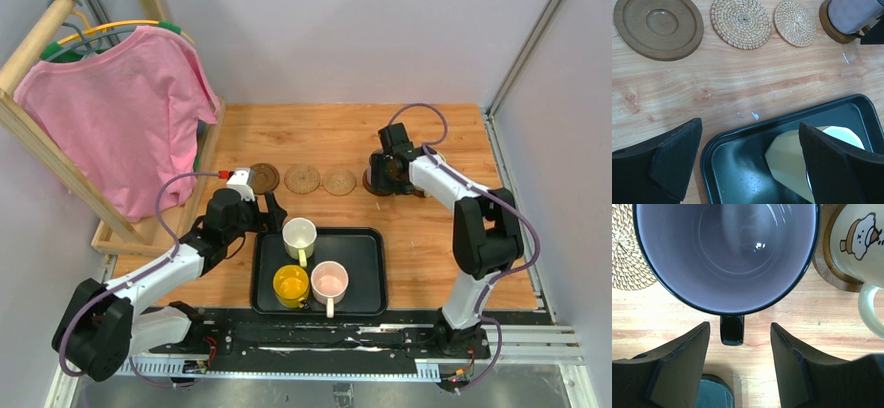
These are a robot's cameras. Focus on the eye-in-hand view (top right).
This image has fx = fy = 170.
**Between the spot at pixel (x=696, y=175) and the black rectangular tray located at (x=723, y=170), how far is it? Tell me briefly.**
Close to 1.4 in.

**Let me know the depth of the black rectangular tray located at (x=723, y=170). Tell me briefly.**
Roughly 8.9 in.

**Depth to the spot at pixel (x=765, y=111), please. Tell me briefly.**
About 10.5 in from the camera.

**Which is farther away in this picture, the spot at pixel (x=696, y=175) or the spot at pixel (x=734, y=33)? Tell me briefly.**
The spot at pixel (x=734, y=33) is the farther one.

